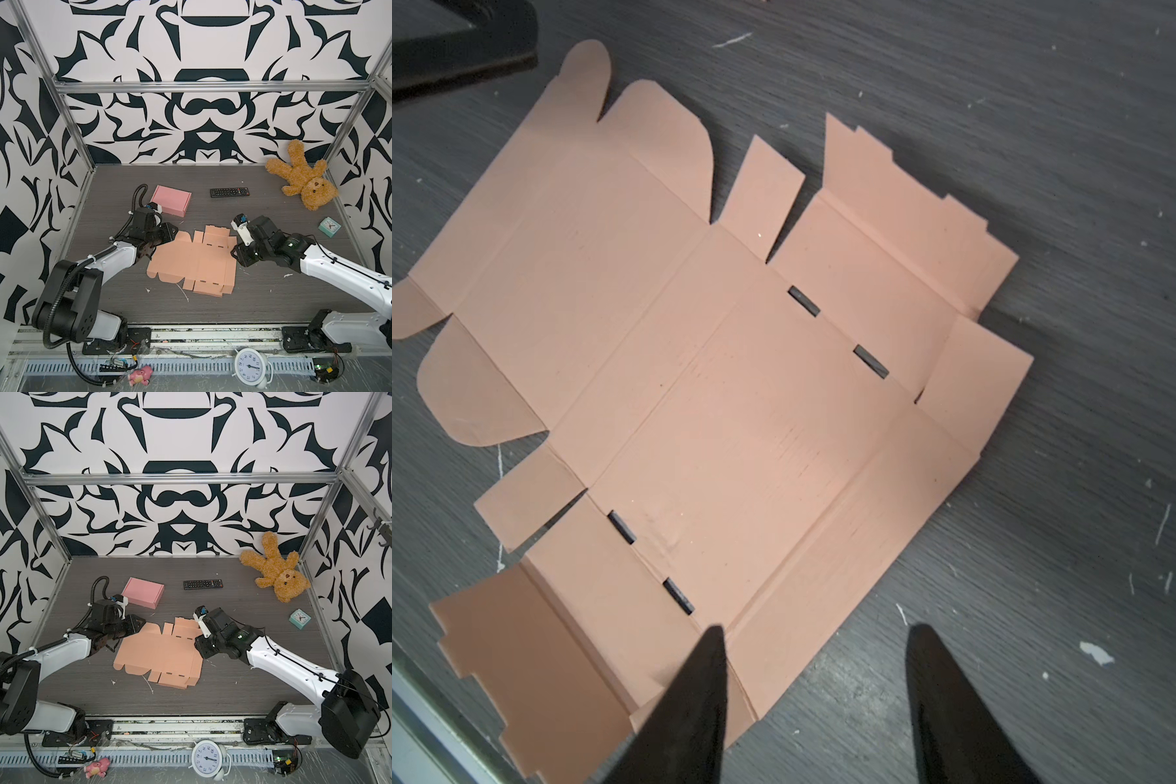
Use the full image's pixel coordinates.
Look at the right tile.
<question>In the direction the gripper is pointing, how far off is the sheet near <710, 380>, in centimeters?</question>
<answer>14.6</answer>
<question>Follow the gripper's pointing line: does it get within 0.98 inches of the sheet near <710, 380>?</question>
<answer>No.</answer>
